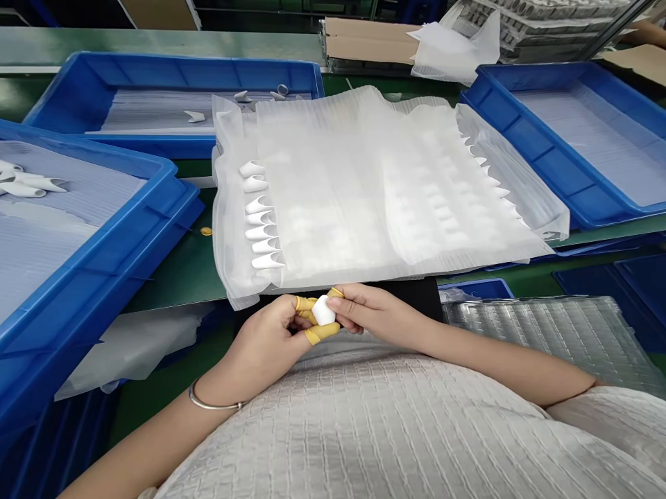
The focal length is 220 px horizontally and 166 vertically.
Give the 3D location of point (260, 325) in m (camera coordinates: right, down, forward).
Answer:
(-0.069, 0.096, 0.206)

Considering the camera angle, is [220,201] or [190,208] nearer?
[220,201]

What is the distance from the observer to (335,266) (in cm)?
29.3

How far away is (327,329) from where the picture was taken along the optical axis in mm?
228

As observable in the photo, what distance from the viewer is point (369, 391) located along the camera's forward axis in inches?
7.11

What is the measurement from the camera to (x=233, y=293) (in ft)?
0.822

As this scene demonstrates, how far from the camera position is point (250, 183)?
32.2cm

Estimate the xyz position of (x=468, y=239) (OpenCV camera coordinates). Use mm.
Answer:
(192, -19, 303)

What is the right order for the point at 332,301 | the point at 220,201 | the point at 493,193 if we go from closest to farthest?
the point at 332,301, the point at 220,201, the point at 493,193

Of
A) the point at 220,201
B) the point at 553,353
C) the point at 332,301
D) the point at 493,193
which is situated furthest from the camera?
the point at 553,353

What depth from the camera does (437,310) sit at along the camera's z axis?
45.0 cm

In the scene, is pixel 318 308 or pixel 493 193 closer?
pixel 318 308

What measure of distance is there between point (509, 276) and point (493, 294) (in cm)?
48.9

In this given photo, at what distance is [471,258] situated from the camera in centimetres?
27.5

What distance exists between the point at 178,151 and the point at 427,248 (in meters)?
0.565

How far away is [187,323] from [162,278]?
43.3 cm

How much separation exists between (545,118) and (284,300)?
2.899ft

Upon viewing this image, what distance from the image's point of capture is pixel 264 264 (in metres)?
0.275

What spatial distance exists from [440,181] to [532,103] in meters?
0.633

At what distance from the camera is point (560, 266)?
128.8 cm

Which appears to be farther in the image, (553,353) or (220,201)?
(553,353)

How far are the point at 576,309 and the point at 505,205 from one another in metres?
0.626

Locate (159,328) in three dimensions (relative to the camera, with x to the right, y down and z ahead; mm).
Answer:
(-555, 334, 702)
